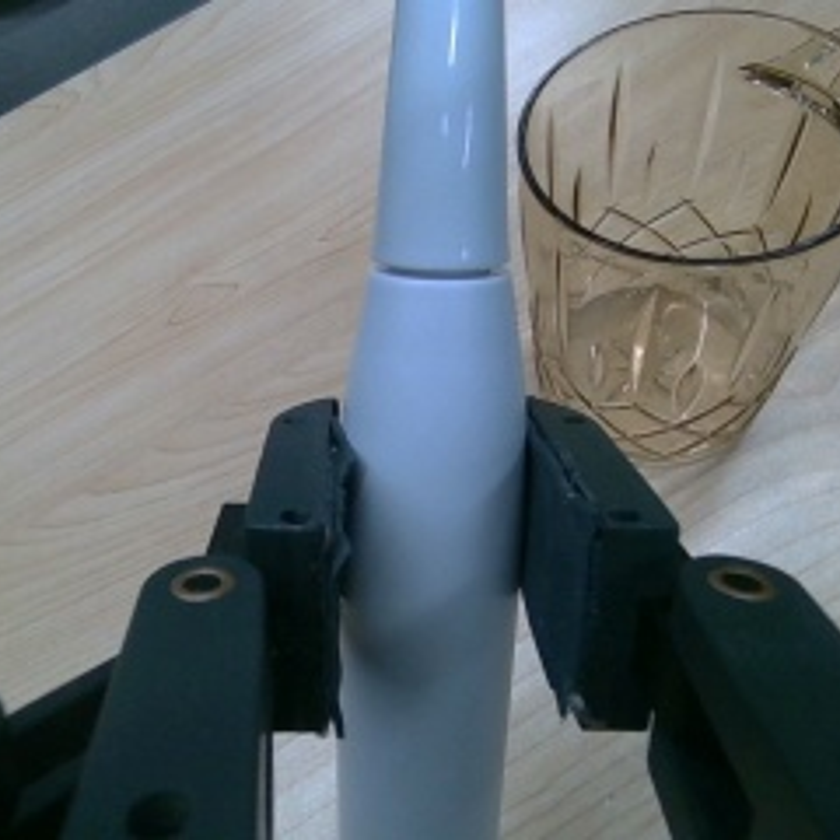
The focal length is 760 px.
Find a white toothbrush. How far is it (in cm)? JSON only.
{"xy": [435, 351], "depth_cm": 8.6}
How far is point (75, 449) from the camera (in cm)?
28.4
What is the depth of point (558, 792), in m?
0.197
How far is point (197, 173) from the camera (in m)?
0.342
